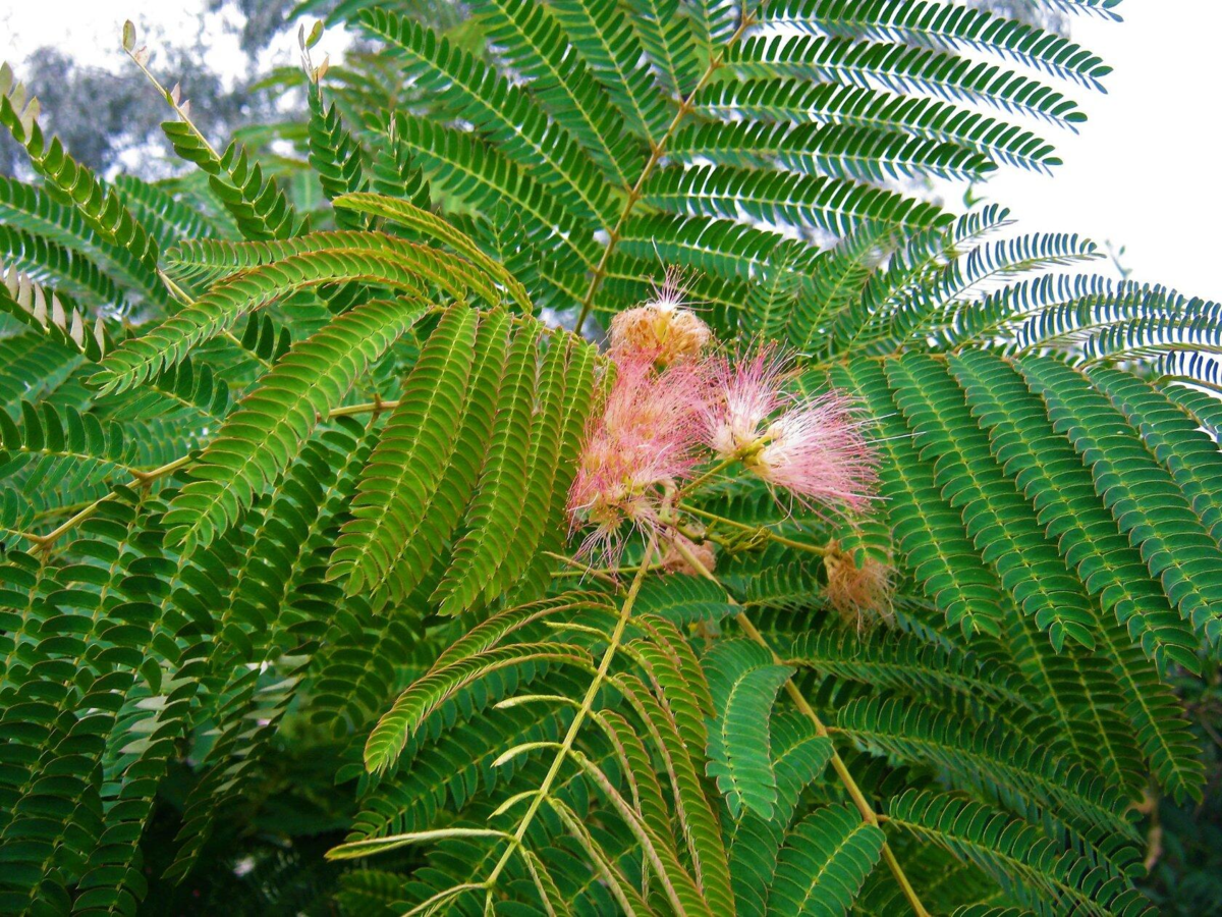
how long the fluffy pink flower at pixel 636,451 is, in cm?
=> Approx. 6.7 centimeters
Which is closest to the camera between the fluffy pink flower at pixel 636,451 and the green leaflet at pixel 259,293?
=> The green leaflet
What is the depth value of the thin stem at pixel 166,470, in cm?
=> Approx. 40.4 centimeters
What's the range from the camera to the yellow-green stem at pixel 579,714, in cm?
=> Approx. 37.5 centimeters
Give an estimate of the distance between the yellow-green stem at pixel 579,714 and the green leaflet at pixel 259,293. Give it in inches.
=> Approx. 5.5 inches
